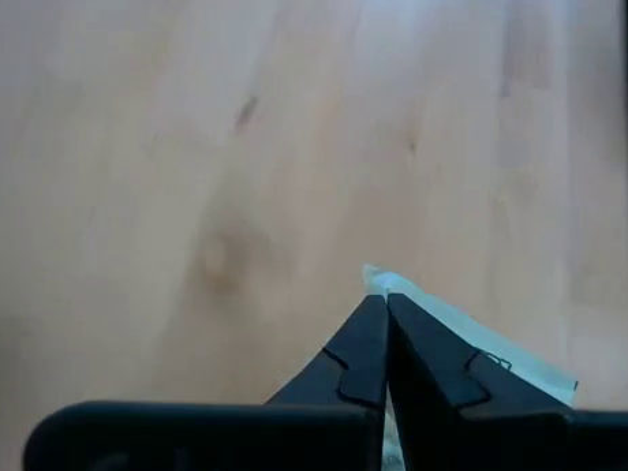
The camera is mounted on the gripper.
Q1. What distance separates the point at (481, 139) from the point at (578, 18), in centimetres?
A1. 15 cm

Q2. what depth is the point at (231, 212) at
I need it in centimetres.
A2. 21 cm

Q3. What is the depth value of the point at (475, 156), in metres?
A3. 0.25 m

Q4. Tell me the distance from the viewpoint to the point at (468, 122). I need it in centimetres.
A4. 25 cm

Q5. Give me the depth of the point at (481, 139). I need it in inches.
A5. 10 in

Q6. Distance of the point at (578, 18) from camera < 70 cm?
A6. yes

